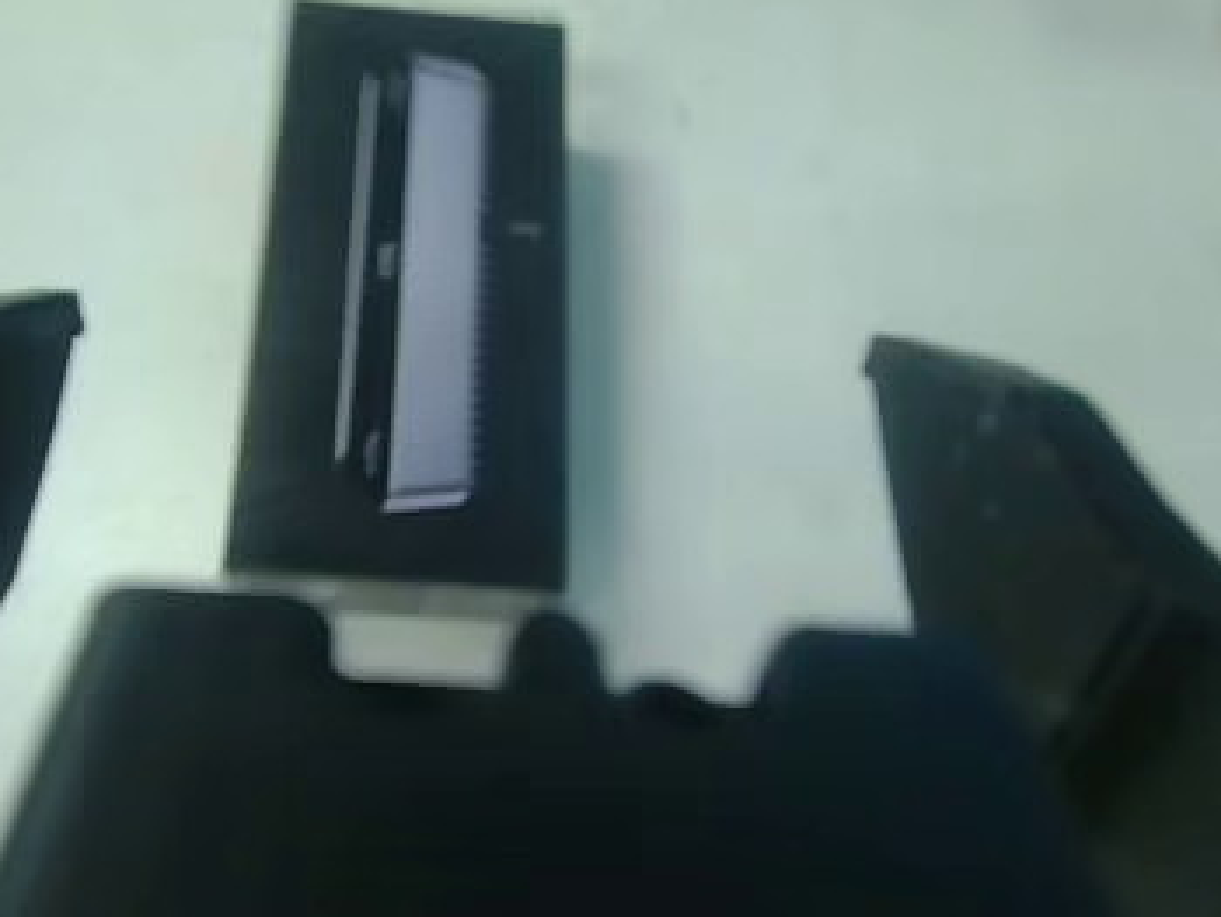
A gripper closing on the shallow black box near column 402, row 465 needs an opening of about 5.9cm.
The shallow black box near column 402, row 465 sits 18.9cm from the camera.
